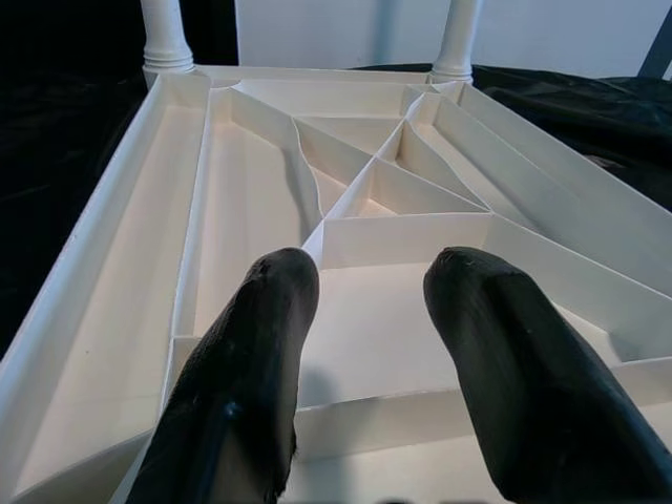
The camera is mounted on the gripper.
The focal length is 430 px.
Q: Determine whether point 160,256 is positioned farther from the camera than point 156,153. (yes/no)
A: No.
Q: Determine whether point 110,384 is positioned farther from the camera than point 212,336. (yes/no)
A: Yes.
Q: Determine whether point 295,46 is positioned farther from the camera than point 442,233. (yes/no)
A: Yes.
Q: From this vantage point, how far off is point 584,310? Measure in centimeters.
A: 23.3
